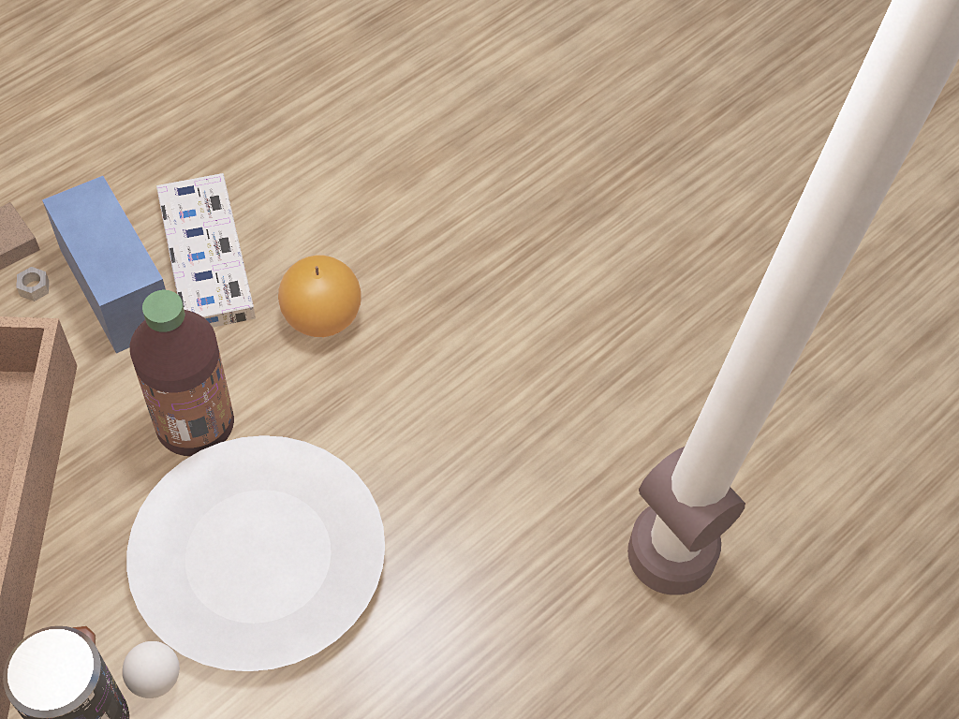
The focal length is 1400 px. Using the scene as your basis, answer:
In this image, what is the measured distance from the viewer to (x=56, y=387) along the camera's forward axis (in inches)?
46.20

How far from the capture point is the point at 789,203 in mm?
1362

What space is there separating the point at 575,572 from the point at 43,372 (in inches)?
18.31

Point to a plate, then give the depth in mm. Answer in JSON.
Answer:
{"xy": [256, 553], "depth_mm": 1142}

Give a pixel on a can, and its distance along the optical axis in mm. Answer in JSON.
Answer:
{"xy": [61, 678], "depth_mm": 961}

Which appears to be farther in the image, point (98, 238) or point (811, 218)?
point (98, 238)

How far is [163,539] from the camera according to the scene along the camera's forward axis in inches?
44.83

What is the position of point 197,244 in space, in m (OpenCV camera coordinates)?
(-0.259, -0.105, 1.286)

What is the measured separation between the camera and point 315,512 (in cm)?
116.4

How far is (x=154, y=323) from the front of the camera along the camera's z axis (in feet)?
3.462

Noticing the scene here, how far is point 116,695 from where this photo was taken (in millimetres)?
1021

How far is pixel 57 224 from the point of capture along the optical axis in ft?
4.021

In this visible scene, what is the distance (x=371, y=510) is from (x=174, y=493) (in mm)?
164

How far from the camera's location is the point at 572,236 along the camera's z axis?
133.2 cm

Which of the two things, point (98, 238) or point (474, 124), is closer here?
point (98, 238)

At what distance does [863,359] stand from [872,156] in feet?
1.808

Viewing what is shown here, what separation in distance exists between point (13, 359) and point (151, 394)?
0.171 meters

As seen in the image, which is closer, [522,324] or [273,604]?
[273,604]

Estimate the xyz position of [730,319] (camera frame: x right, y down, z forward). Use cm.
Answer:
(23.0, -3.7, 128.7)
